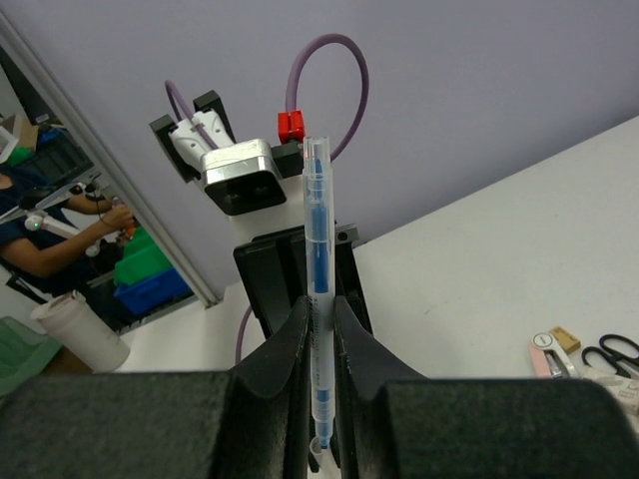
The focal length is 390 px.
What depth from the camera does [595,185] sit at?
67.9 cm

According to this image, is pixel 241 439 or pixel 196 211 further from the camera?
pixel 196 211

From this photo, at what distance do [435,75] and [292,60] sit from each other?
0.900 ft

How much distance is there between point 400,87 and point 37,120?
0.737 meters

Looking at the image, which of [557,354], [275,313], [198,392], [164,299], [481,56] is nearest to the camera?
[198,392]

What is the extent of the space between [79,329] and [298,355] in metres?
0.867

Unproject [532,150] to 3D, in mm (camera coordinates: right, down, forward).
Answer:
(447, -208, 849)

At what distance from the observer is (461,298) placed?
23.75 inches

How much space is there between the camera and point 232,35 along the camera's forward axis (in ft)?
2.176

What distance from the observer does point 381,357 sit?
8.5 cm

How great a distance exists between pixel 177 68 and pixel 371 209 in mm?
464

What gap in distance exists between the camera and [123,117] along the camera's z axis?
70.1 cm

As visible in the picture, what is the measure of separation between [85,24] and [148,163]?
9.37 inches

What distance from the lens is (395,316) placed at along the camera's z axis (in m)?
0.632

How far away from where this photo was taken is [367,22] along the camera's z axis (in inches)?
26.93

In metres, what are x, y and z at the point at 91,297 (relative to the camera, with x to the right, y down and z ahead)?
(-0.855, 0.189, 1.410)

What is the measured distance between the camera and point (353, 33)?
0.690 meters

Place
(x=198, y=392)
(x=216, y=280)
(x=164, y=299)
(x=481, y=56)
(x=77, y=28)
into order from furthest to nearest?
1. (x=164, y=299)
2. (x=216, y=280)
3. (x=481, y=56)
4. (x=77, y=28)
5. (x=198, y=392)

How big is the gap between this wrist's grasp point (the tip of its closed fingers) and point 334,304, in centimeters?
2.1

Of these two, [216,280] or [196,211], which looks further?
[216,280]

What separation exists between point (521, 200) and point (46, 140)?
3.637 metres

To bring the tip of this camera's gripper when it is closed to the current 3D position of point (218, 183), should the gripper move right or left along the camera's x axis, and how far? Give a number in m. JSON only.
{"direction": "left", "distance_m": 0.058}

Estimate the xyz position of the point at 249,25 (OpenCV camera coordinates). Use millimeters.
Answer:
(-133, -373, 660)

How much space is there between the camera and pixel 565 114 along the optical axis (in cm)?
82.0

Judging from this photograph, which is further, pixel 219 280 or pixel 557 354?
pixel 219 280

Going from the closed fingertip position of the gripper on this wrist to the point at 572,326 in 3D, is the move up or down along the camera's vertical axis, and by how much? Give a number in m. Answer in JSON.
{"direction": "down", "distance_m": 0.084}

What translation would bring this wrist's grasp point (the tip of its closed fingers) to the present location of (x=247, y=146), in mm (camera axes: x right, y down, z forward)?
(-43, -73, 70)
